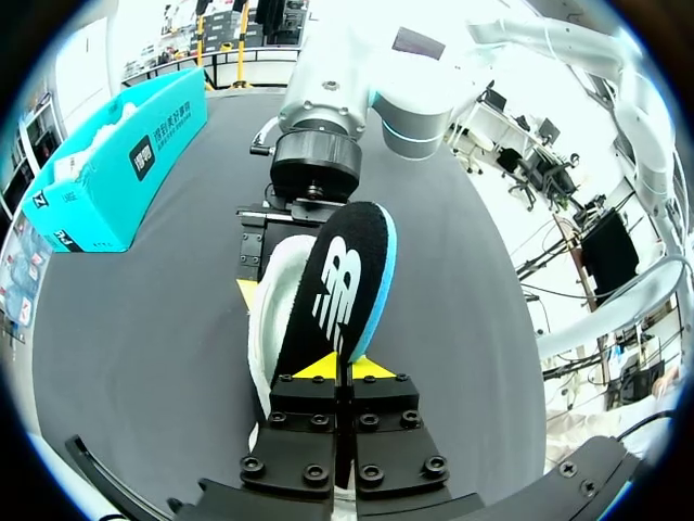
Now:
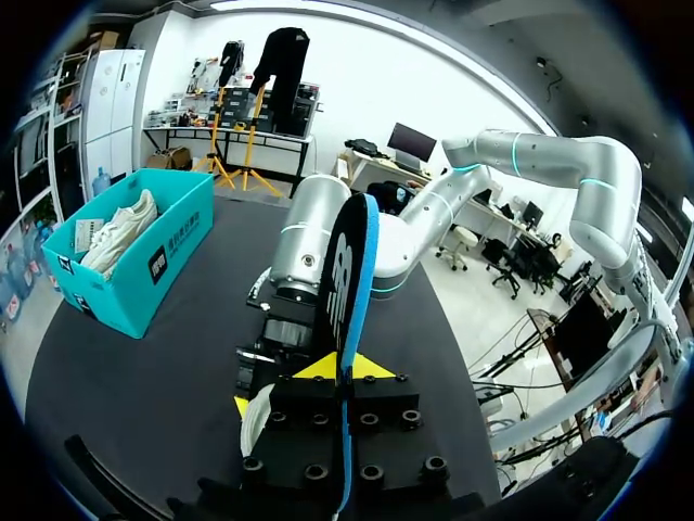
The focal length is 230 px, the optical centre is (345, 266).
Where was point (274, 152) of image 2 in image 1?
[267, 66]
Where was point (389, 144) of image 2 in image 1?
[394, 47]
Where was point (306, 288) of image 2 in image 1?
[330, 116]
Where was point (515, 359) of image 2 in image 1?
[538, 267]
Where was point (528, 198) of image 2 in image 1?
[544, 114]
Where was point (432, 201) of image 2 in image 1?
[462, 63]
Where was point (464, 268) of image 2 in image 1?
[480, 172]
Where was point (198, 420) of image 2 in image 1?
[197, 332]
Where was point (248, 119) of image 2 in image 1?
[235, 39]
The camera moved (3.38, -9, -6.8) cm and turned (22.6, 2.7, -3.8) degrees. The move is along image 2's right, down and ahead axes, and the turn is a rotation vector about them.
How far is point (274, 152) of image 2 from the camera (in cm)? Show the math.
Same point in image 1: (267, 66)
Lens distortion: too large to triangulate
Depth ≈ 266.9 cm
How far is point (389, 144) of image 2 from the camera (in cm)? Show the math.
Same point in image 1: (394, 47)
Lens distortion: too large to triangulate
Depth ≈ 256.5 cm
